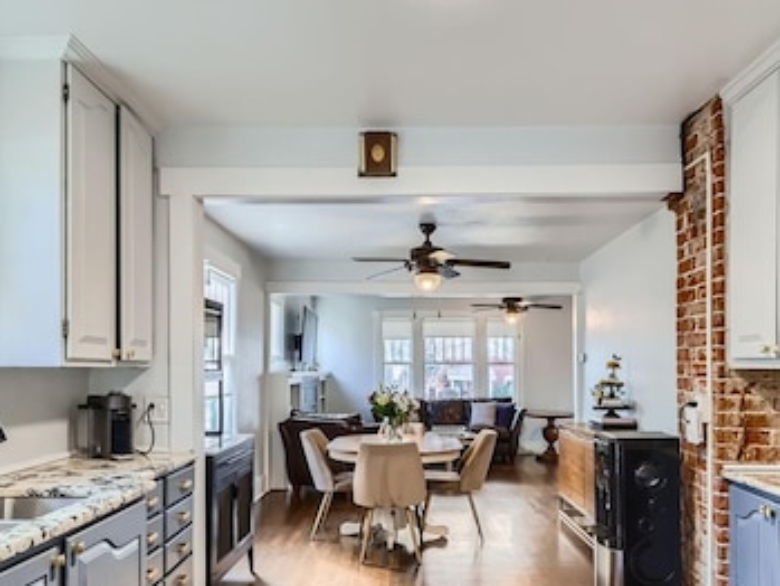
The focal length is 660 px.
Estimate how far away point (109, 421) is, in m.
3.03
